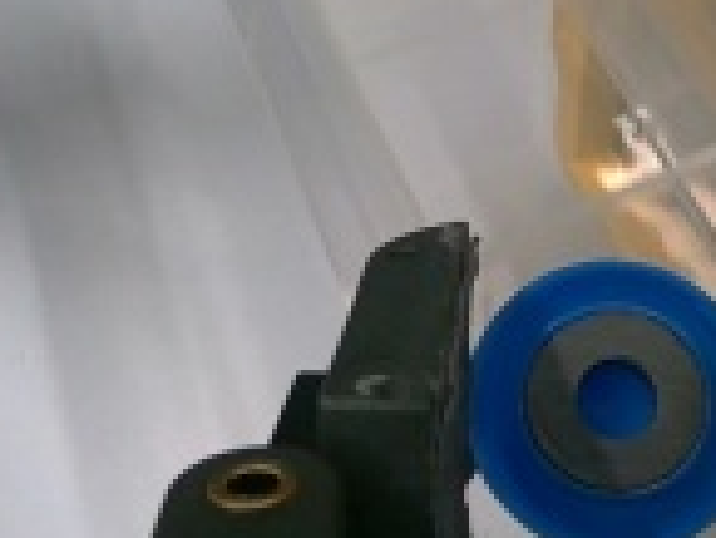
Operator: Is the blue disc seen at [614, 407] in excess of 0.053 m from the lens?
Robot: Yep
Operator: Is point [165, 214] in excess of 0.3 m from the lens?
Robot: Yep
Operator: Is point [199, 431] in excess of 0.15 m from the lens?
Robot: Yep
